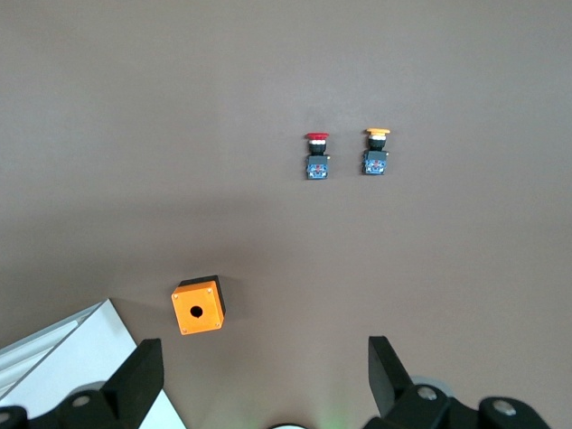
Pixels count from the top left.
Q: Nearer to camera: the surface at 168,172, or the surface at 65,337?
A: surface at 65,337
